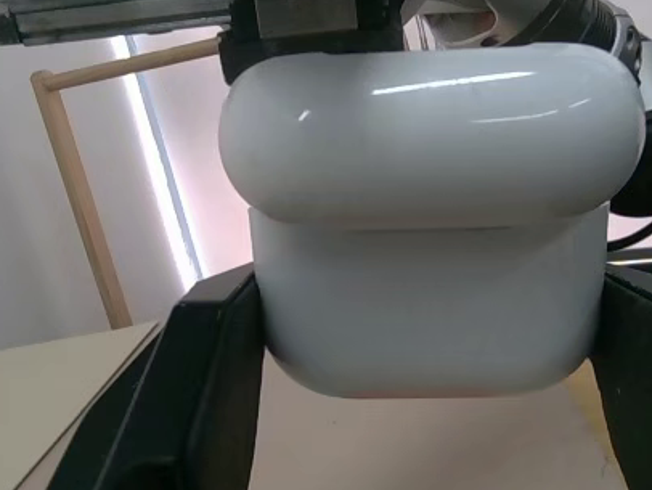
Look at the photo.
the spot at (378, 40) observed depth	0.099 metres
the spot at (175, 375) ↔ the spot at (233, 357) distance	0.011 metres
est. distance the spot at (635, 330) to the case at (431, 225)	0.030 metres
